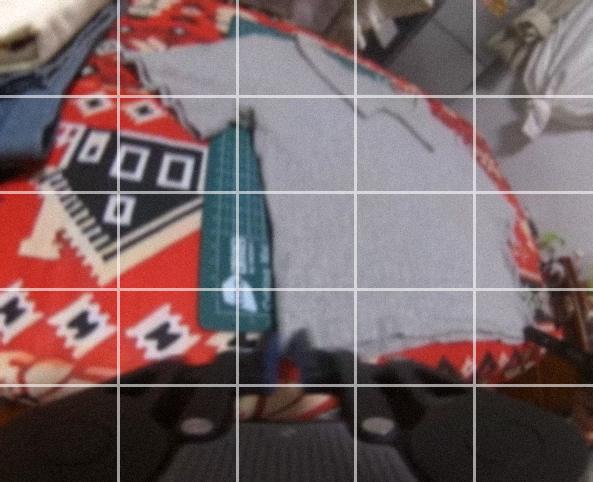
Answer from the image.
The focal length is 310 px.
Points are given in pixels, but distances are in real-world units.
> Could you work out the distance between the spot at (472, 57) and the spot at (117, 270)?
Just about 195.5 cm.
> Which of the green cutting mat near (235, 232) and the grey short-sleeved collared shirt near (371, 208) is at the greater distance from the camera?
The grey short-sleeved collared shirt is farther.
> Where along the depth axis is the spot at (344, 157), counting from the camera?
Roughly 28.2 cm from the viewpoint.
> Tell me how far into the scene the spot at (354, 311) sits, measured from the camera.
Somewhere near 20.0 cm.
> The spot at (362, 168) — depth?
28.7 cm, roughly.
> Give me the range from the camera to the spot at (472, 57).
It's about 132.2 cm away.
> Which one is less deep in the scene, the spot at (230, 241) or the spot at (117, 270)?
Going with the spot at (117, 270).
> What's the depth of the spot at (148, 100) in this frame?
Estimated at 21.1 cm.
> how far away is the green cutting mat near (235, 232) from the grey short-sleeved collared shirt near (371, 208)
It comes to 12.8 cm.
